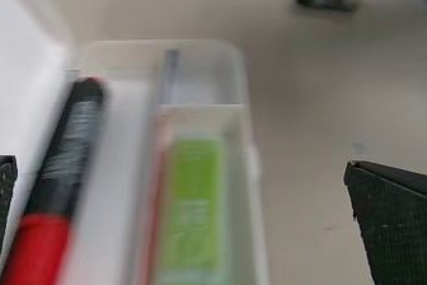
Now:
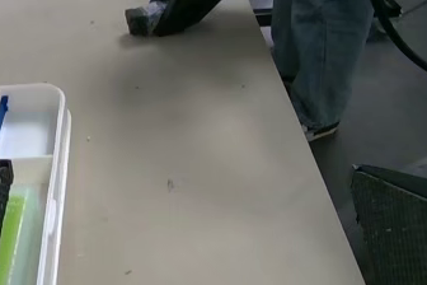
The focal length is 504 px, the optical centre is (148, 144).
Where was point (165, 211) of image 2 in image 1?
hidden
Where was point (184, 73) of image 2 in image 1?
[355, 41]
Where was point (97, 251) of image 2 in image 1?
[297, 202]
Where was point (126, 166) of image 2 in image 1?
[311, 124]
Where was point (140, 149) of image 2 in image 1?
[323, 109]
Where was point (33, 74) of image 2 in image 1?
[196, 34]
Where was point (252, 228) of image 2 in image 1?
out of view
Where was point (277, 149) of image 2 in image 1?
out of view
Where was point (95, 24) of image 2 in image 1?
out of view
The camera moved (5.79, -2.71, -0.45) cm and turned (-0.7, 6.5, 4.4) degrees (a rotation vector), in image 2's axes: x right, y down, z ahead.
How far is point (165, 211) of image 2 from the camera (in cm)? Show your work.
Match in image 1: hidden, so can't triangulate
Estimated depth ≈ 21.9 cm
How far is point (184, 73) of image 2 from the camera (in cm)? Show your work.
Match in image 1: (355, 41)
Lens distortion: small
Corrected for the turn = (355, 41) rotated by (0.7, -6.5, -4.4) degrees = (283, 26)
Disparity in x = 283 − 184 = 99 px
Pixels from centre = 283 − 148 = 135 px
Depth = (focal length × move right − pixels from centre × move ahead) / disparity = (504 × 5.79 − 135 × (-0.45)) / 99 = (2918.16 − (-60.75)) / 99 = 2978.91 / 99 = 30.1 cm
